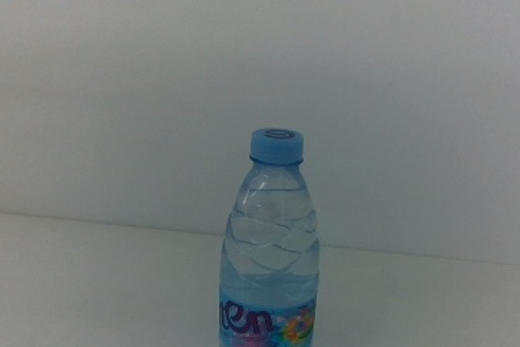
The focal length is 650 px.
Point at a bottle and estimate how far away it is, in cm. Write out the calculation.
Position in the image: (271, 245)
Opposite edges: (221, 253), (318, 257)
Apparent size = sqrt((318 - 221)^2 + (257 - 253)^2) = 97 px
Physical size ≈ 6.3 cm
Depth = focal length * physical size / apparent size = 650 * 6.3 / 97 = 42.2 cm
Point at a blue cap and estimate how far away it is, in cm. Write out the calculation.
Position in the image: (277, 144)
Opposite edges: (251, 146), (302, 146)
Apparent size = 302 - 251 = 51 px
Physical size ≈ 3.1 cm
Depth = focal length * physical size / apparent size = 650 * 3.1 / 51 = 39.5 cm
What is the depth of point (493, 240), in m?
0.656
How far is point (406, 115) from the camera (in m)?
0.609
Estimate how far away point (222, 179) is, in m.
0.653
